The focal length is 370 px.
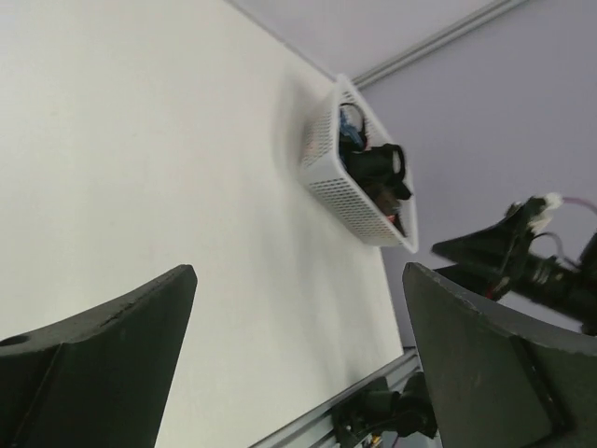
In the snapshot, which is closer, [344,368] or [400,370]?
[344,368]

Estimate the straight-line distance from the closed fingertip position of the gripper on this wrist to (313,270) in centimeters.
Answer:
49.5

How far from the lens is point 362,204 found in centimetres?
67.1

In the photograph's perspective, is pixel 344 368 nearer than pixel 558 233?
Yes

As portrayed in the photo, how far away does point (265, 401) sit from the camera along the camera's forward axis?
0.471 meters

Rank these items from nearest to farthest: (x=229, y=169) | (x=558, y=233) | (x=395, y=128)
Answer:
(x=229, y=169) < (x=558, y=233) < (x=395, y=128)

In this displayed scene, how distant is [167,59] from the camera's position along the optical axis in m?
0.486

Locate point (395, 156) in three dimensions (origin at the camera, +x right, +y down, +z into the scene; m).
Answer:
(0.201, -0.147, 0.780)

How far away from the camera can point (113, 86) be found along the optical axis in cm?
40.8

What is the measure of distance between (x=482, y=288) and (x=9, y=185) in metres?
0.507

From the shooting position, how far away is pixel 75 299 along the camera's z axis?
0.320m

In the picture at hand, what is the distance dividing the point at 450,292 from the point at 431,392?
0.037 meters

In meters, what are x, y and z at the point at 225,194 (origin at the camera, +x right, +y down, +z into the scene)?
(-0.106, -0.042, 0.509)

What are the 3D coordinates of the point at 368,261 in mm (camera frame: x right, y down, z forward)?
(153, 83, 826)

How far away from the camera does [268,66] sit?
2.285 ft

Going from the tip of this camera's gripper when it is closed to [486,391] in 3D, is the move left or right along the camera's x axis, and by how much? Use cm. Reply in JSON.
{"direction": "right", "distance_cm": 4.5}

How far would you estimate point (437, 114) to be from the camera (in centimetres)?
91.0

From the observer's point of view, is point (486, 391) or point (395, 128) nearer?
point (486, 391)

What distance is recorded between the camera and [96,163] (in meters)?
0.369

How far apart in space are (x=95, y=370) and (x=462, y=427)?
0.303 feet

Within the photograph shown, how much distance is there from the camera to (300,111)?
74.9 centimetres

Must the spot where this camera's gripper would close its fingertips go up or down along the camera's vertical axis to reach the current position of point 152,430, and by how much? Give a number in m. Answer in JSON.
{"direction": "down", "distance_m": 0.044}

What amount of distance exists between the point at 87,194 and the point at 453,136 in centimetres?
80.9

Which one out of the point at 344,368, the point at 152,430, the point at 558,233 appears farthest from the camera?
the point at 558,233

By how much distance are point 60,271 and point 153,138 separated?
0.189 m

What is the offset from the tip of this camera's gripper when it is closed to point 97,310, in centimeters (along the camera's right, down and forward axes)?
(-5.2, 0.5, -5.5)

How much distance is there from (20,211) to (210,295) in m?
0.212
